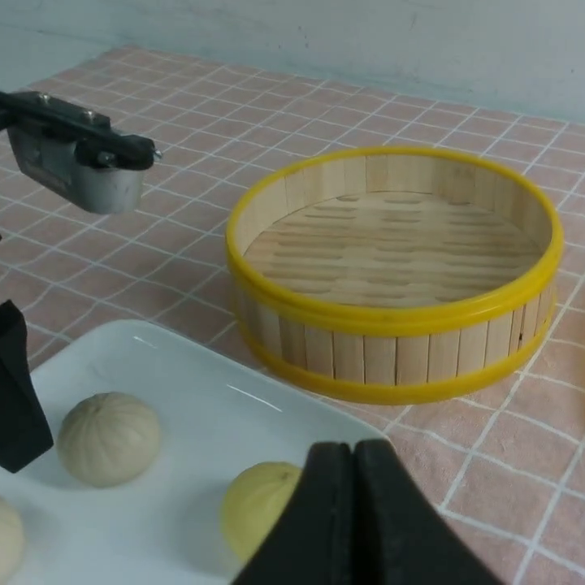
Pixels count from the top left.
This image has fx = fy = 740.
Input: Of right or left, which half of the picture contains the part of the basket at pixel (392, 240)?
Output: Right.
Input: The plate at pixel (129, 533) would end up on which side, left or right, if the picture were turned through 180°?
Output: Right.
